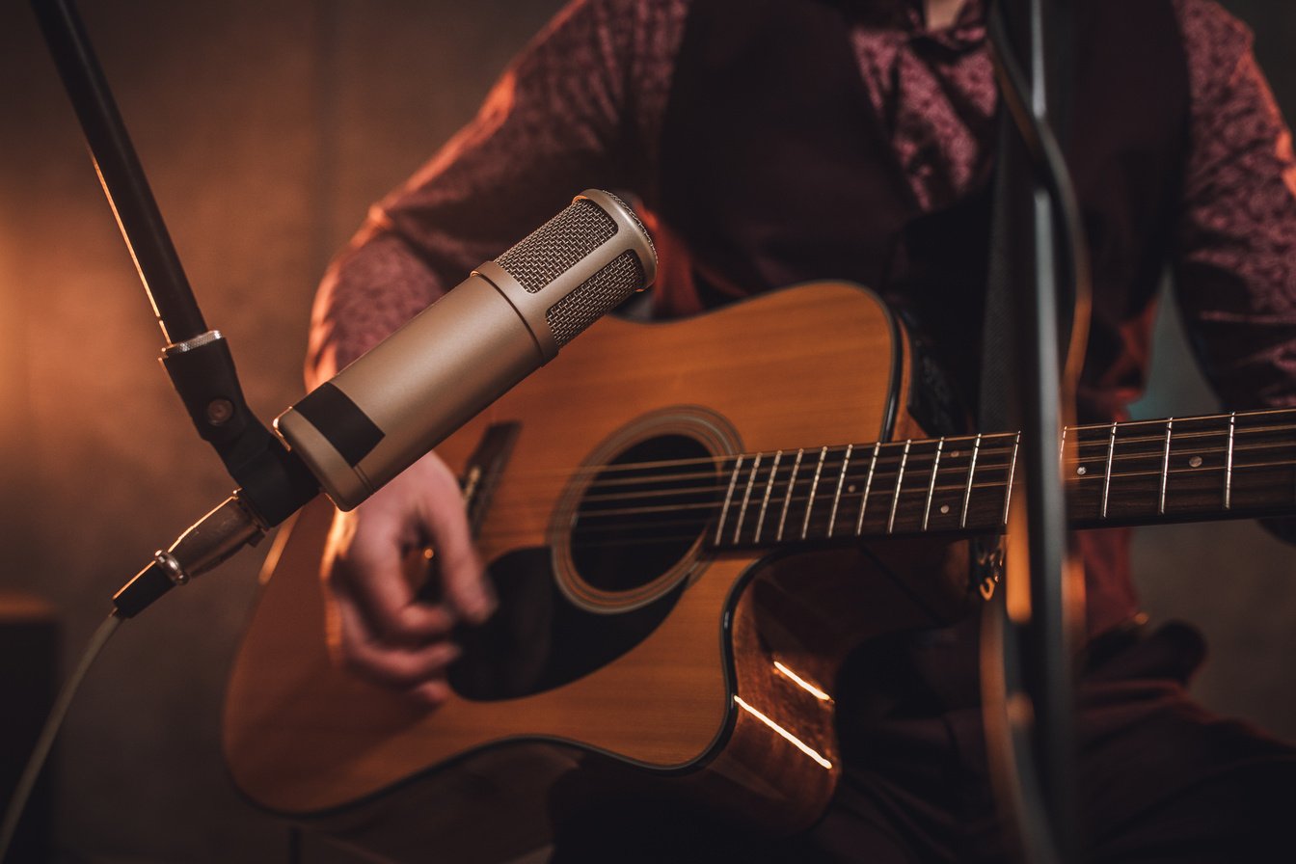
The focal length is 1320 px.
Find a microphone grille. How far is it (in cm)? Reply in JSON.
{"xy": [557, 245], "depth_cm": 55.6}
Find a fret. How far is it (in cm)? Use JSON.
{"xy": [1228, 463], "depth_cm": 60.3}
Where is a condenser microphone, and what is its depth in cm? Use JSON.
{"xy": [470, 347], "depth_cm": 54.2}
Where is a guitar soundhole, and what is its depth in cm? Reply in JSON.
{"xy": [643, 513], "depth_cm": 77.3}
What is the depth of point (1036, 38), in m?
0.453
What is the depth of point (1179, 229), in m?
0.934
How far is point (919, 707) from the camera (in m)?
0.790
